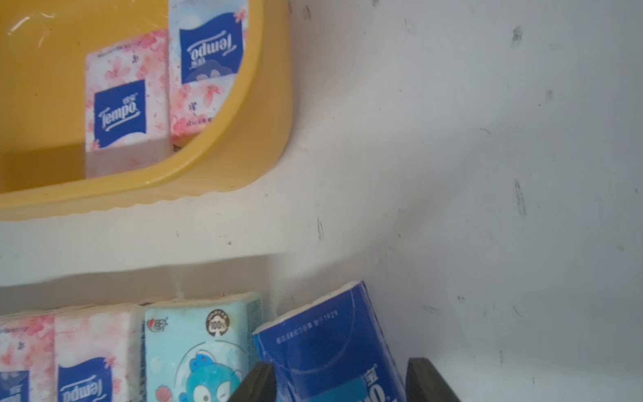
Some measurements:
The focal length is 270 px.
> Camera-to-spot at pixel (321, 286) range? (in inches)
5.6 in
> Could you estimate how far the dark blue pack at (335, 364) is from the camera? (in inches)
4.0 in
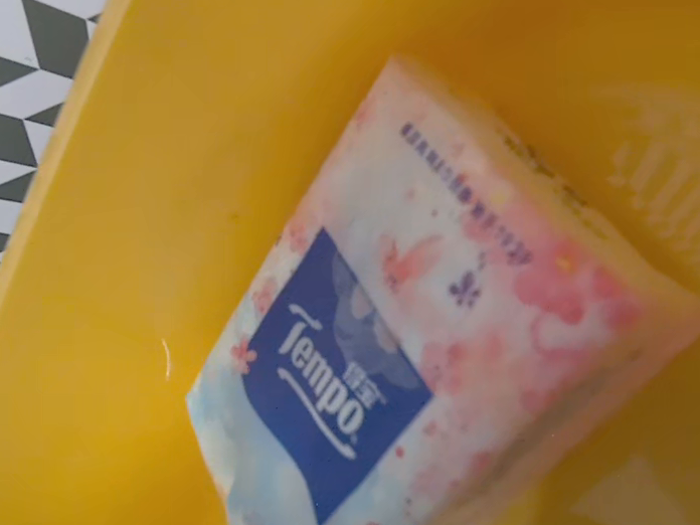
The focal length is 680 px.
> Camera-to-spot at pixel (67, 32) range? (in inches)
6.5 in
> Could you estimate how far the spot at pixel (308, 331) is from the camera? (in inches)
4.0 in
